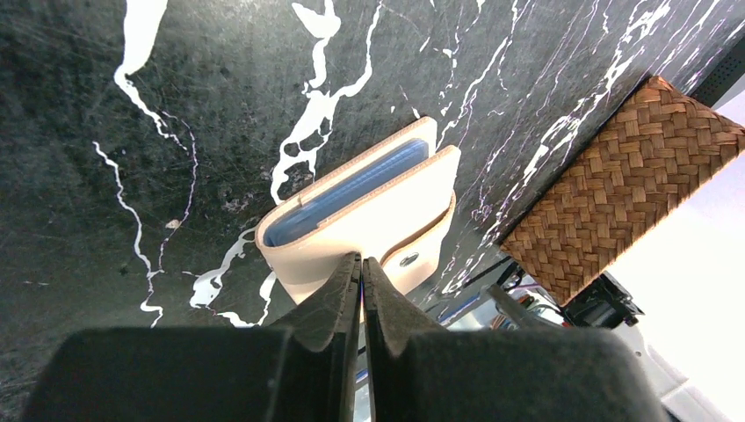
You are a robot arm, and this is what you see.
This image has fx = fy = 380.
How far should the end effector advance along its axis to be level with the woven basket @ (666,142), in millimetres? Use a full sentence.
The forward distance from the fingertips along the gripper's pointing direction to the woven basket @ (666,142) is 133 millimetres.

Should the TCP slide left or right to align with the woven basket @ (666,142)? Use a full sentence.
For alignment with the woven basket @ (666,142), the direction of travel is right.

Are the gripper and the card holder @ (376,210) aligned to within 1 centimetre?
No

